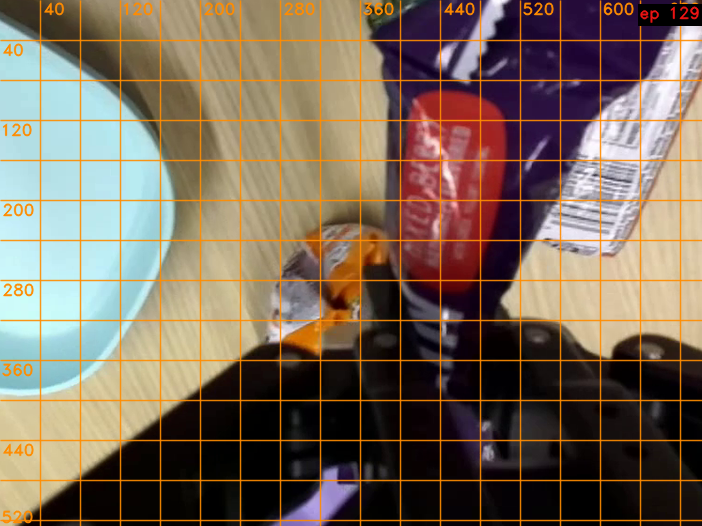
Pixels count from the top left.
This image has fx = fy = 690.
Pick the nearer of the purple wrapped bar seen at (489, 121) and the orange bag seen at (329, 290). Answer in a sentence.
Comparing the purple wrapped bar seen at (489, 121) with the orange bag seen at (329, 290), the nearer to the camera is the purple wrapped bar.
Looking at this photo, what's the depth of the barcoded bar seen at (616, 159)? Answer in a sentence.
In this image, the depth of the barcoded bar seen at (616, 159) is roughly 0.272m.
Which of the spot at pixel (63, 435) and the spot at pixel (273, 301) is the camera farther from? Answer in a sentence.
Comparing the spot at pixel (63, 435) with the spot at pixel (273, 301), the object at greater depth is the spot at pixel (63, 435).
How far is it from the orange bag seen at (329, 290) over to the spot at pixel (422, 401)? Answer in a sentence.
The vector from the orange bag seen at (329, 290) to the spot at pixel (422, 401) has a length of 0.186m.
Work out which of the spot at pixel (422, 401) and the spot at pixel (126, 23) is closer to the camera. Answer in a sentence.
When the spot at pixel (422, 401) and the spot at pixel (126, 23) are compared by distance to the camera, the closer is the spot at pixel (422, 401).
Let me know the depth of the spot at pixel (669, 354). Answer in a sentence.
Seen from the camera, the spot at pixel (669, 354) lies at a depth of 0.124m.
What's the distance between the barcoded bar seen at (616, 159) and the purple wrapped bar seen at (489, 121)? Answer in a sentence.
The segment joining the barcoded bar seen at (616, 159) and the purple wrapped bar seen at (489, 121) has a length of 0.176m.
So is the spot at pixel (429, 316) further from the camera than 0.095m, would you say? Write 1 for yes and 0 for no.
1
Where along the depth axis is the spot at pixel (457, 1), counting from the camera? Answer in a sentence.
From the look of it, the spot at pixel (457, 1) is 0.112m from the camera.
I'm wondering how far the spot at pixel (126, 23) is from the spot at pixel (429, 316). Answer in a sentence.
The distance from the spot at pixel (429, 316) to the spot at pixel (126, 23) is 0.209m.
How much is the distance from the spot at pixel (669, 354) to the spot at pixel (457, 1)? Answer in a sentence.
A string stretched from the spot at pixel (669, 354) to the spot at pixel (457, 1) would measure 0.070m.
